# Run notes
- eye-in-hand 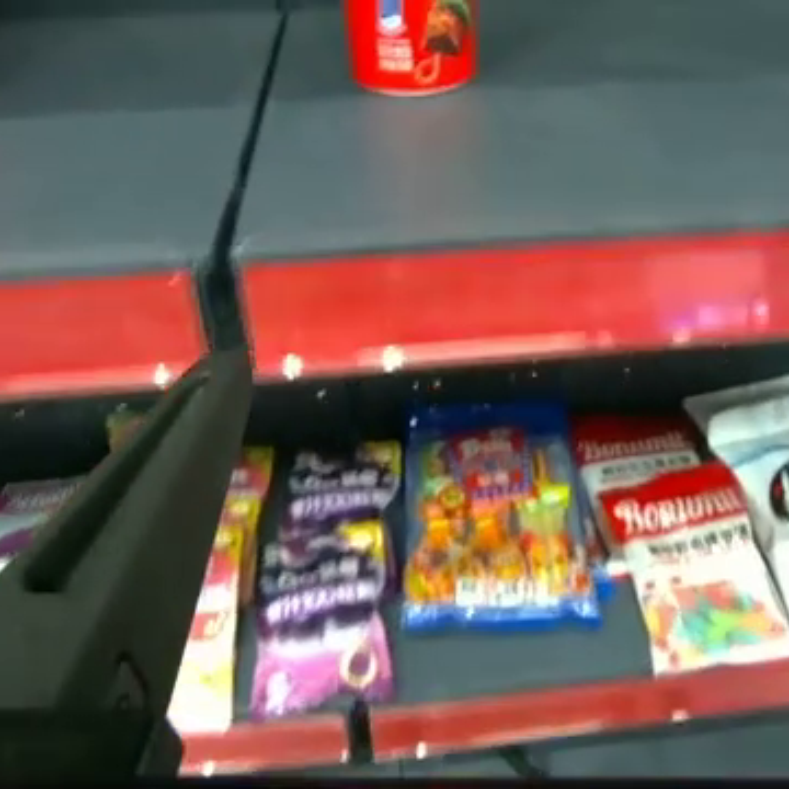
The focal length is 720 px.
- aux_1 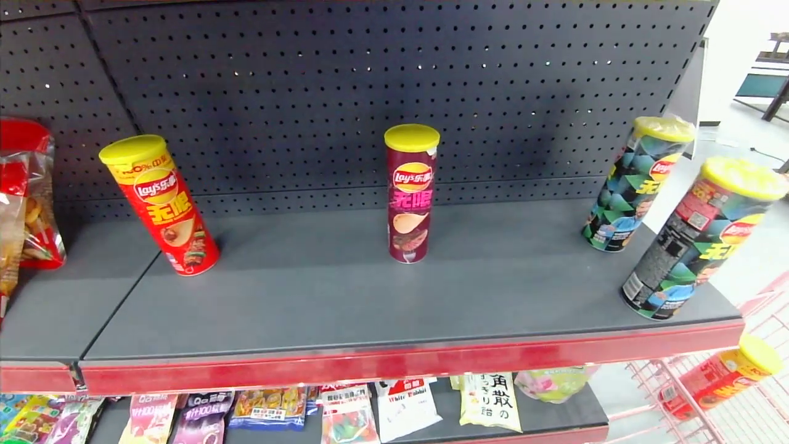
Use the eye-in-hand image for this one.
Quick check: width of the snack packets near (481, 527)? 15.7 centimeters
